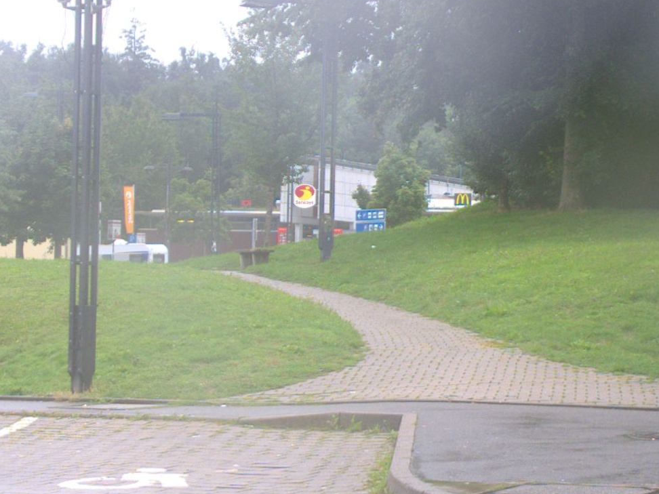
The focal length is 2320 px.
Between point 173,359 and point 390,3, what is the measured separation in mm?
23295

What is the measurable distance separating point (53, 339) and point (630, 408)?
919cm

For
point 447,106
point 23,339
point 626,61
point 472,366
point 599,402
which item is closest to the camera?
point 599,402

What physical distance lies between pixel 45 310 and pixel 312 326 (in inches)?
137

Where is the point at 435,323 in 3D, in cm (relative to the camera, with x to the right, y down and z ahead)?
(139, 101, 3061)

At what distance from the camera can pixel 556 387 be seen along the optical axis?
21.9 meters

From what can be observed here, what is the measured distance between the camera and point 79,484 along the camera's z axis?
1577 cm

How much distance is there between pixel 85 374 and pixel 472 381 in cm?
454

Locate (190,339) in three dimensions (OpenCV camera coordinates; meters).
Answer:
(-1.56, 1.02, 25.90)

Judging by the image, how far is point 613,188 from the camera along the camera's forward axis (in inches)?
1993

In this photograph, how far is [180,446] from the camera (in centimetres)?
1814

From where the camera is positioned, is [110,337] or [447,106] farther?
[447,106]

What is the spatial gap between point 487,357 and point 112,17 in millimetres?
5534

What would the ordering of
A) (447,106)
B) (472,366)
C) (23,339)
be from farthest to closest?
(447,106), (23,339), (472,366)

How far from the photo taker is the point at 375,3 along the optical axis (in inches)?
1849

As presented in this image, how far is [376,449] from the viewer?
1775 centimetres

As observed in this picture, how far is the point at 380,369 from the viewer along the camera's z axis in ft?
79.2

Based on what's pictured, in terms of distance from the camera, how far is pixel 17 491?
1546cm

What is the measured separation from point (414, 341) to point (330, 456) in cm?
962

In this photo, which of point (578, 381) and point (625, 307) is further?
point (625, 307)

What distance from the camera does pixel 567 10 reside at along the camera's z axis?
153ft

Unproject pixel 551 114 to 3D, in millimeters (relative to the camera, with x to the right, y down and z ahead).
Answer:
(4744, -2822, 49755)
